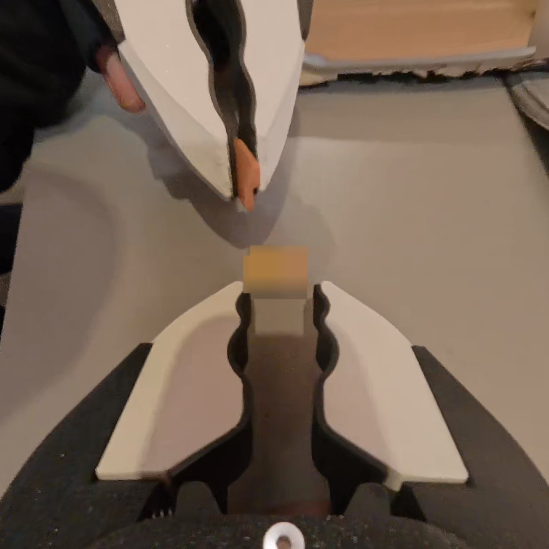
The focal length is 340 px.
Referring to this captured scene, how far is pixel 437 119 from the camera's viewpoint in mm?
219

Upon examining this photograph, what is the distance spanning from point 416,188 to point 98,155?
207 millimetres

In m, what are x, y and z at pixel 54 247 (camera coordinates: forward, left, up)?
(0.211, 0.132, 0.014)

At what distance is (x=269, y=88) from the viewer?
13.0 centimetres

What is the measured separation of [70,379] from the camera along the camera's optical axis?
0.170 meters

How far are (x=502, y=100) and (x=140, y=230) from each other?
9.23 inches

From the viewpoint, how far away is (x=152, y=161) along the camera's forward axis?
234 mm

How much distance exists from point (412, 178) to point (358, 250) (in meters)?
0.057

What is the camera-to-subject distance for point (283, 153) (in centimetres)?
22.2

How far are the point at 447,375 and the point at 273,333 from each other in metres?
0.097

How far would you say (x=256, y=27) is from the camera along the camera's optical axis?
12.8cm

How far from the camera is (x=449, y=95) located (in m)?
0.226

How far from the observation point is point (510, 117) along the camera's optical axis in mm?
211

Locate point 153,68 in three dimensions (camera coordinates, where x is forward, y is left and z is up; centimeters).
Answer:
(11.8, 3.9, 6.5)

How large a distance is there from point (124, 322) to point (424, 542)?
0.171 m

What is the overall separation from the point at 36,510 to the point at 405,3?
0.348 m

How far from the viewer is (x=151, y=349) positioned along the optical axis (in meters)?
0.090

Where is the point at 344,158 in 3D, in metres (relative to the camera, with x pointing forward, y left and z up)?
(0.214, -0.043, 0.068)
